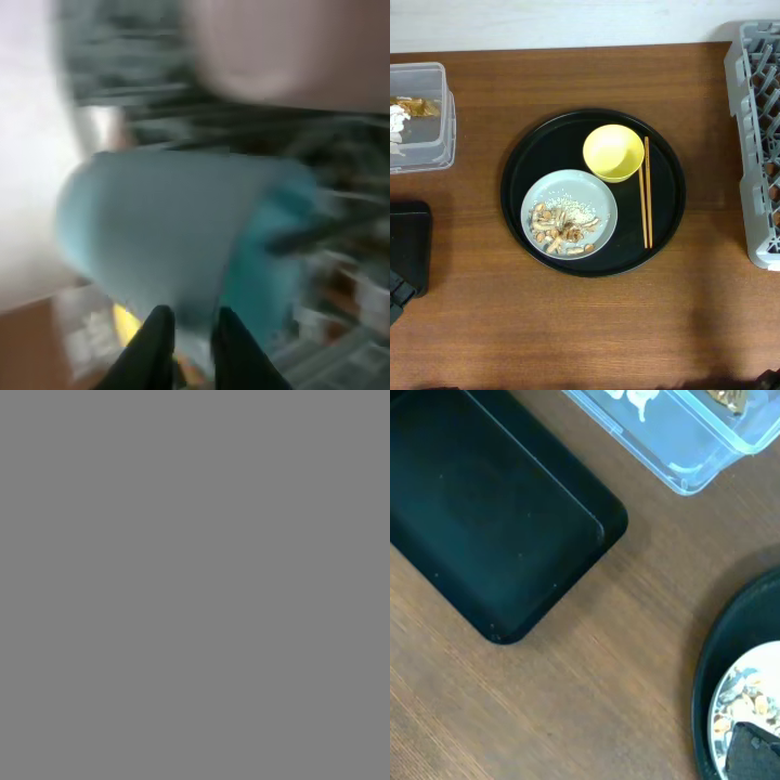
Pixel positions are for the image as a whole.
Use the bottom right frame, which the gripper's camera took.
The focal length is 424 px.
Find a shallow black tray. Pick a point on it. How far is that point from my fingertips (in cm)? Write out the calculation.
Where the fingertips would meet: at (523, 748), depth ~ 9.5 cm
Shallow black tray: at (462, 507), depth ~ 41.6 cm
Ahead = object depth - fingertip depth = 41.6 - 9.5 = 32.1 cm
Right of the fingertips ~ -6.3 cm
Down from the fingertips ~ -12.3 cm
Straight-line distance = sqrt(ahead**2 + right**2 + down**2) = sqrt(32.1**2 + (-6.3)**2 + (-12.3)**2) = 34.9 cm
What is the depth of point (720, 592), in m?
0.45
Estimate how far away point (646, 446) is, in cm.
46.5
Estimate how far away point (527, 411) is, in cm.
42.8
